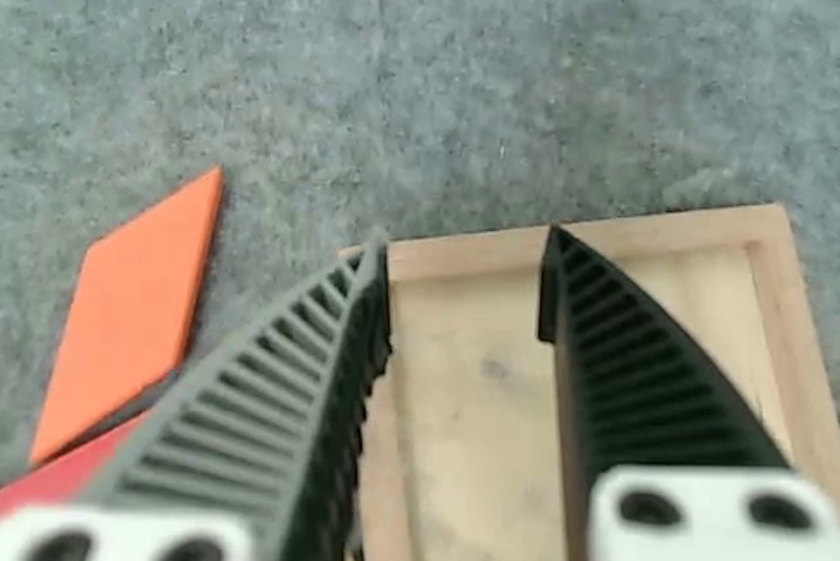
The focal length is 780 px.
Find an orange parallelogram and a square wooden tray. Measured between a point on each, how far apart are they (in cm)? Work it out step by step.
Orange parallelogram: pixel (125, 335), depth ≈ 17.4 cm
Square wooden tray: pixel (459, 463), depth ≈ 17.5 cm
Difference in the image plane ≈ 8.0 cm
Depth difference = 17.5 - 17.4 = 0.1 cm
Total distance = √(difference in the image plane² + depth difference²) = √(8.0² + 0.1²) = 8.0 cm
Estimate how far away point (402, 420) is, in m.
0.177
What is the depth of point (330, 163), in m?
0.192
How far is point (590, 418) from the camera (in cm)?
9.1
